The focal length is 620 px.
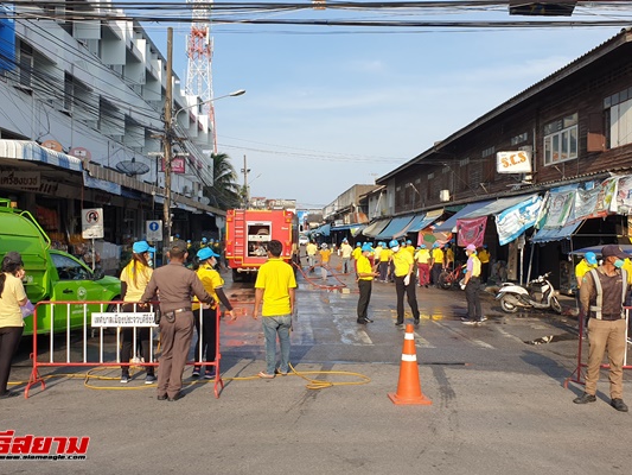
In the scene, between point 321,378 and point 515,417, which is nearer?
point 515,417

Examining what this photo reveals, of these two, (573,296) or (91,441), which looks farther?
(573,296)

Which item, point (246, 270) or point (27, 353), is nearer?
point (27, 353)

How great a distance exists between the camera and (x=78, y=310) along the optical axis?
10.6 metres

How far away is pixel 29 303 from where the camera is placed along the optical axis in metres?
7.12

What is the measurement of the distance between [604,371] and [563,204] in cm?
949

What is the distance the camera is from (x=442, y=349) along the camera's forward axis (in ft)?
34.9

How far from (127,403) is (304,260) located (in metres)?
42.4

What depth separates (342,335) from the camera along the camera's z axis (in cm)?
1217

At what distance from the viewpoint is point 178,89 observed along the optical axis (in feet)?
156

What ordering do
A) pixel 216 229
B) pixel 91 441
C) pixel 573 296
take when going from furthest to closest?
pixel 216 229 > pixel 573 296 > pixel 91 441

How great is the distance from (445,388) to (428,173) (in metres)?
28.2

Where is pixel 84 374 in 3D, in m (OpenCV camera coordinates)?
(-3.11, 1.84, 8.22)

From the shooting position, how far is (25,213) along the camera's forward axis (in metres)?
10.7

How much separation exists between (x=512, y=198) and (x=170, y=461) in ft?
61.3

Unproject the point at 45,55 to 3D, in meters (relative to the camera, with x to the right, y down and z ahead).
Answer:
(-9.86, -6.64, 22.30)

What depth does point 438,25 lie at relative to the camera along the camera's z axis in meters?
10.5

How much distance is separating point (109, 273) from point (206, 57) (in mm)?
42439

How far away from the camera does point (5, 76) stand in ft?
61.4

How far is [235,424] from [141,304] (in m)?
2.42

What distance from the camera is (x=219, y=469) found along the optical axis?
4.83m

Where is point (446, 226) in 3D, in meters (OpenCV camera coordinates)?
(5.24, -0.45, 25.01)

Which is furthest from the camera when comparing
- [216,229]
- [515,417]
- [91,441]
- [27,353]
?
[216,229]
